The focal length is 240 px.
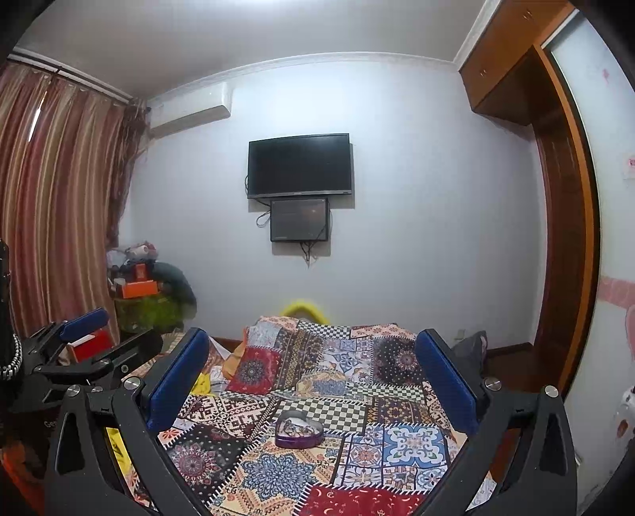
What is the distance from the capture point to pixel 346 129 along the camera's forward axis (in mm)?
1569

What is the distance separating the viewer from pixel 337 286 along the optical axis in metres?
1.691

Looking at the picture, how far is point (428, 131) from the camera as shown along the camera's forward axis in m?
1.472

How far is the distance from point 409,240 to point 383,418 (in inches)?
52.35

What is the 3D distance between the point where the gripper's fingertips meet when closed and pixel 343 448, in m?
0.418

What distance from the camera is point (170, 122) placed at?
167.5 cm

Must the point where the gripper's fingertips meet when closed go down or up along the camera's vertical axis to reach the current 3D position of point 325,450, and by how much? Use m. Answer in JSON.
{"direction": "down", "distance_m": 0.331}

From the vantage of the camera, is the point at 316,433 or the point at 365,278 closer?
the point at 316,433

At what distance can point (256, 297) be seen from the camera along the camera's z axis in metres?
1.789

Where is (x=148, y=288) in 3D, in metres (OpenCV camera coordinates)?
(-1.143, 0.183, 1.461)

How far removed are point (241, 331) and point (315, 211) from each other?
3.547 feet

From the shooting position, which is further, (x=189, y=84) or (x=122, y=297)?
(x=189, y=84)

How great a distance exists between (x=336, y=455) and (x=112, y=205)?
2.427 m

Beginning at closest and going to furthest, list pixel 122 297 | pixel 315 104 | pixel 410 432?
pixel 410 432, pixel 122 297, pixel 315 104

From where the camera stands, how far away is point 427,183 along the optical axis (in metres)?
1.519

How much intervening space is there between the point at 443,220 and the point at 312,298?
1.098 meters

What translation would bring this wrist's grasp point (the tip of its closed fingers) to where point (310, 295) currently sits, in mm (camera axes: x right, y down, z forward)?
(4, 199, 1598)

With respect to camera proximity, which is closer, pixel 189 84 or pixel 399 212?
pixel 399 212

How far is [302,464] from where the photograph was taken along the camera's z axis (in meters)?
0.329

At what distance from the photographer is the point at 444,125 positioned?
144.2cm

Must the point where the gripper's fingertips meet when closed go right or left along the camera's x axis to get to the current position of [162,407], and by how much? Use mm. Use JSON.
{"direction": "left", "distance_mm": 55}

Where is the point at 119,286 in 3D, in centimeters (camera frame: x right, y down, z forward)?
(-139.0, 17.6, 138.4)

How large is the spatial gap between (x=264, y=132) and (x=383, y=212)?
3.502ft

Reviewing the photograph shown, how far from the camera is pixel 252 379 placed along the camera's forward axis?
78.0 cm

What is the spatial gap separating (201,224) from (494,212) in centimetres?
229.1

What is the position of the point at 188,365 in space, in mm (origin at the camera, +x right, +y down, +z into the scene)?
(-53, 45, 90)

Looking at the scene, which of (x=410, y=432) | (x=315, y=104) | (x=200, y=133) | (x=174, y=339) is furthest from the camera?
(x=200, y=133)
